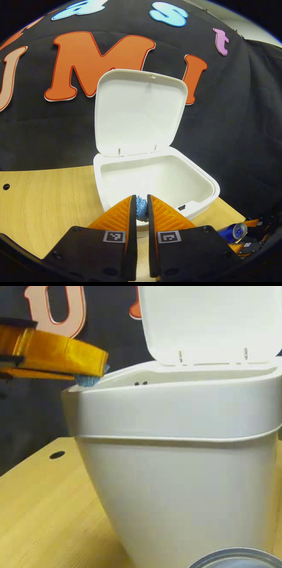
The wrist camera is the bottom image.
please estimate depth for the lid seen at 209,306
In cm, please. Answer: Roughly 31.2 cm.
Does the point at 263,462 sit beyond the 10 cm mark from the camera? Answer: yep
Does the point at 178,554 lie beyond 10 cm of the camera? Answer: yep
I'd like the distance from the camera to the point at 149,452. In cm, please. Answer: It's roughly 21.4 cm from the lens.
